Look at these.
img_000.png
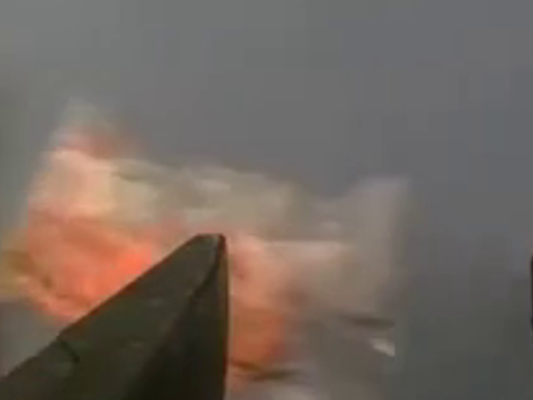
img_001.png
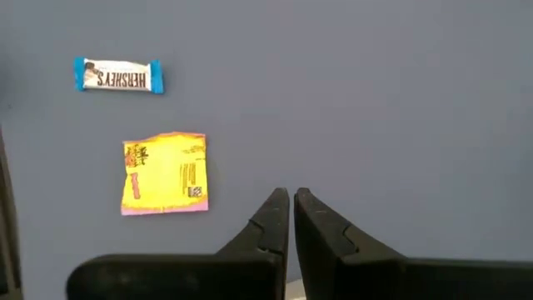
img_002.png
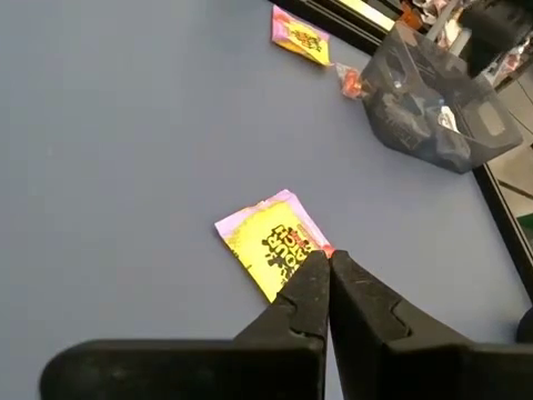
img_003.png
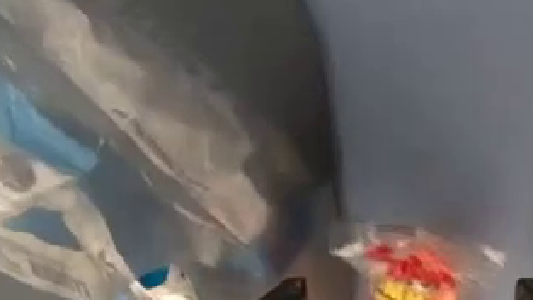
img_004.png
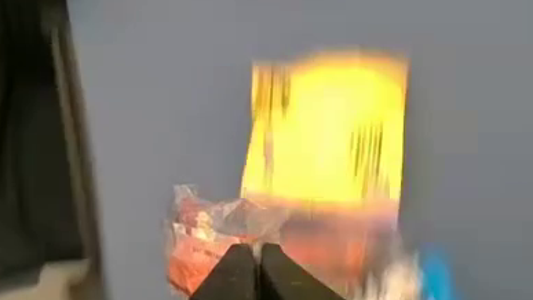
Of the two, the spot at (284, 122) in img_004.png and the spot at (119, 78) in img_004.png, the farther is the spot at (119, 78) in img_004.png.
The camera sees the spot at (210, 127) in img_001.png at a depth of 27.0 centimeters.
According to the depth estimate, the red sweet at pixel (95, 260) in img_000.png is 13.4 centimeters from the camera.
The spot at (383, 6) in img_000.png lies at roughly 14.0 centimeters from the camera.
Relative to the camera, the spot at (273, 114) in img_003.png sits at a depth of 10.5 centimeters.
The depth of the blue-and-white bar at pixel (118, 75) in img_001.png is 26.6 centimeters.
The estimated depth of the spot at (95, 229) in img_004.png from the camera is 27.3 centimeters.
